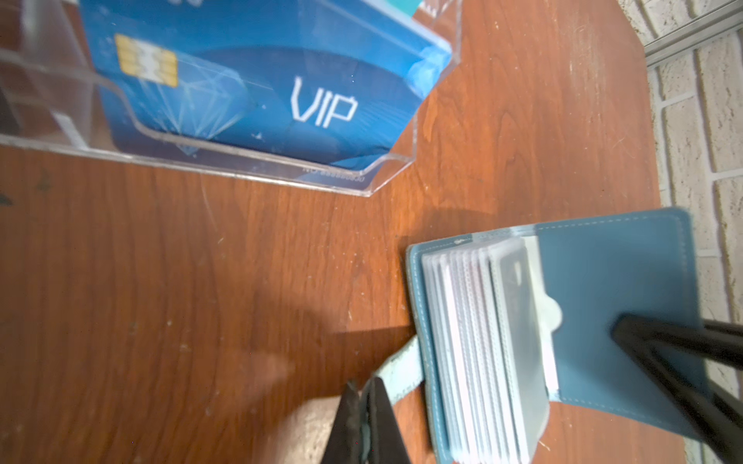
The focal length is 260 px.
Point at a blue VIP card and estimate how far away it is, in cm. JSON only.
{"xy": [303, 79], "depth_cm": 7.4}
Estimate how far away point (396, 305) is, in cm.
12.9
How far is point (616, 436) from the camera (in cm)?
26.8
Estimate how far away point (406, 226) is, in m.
0.137
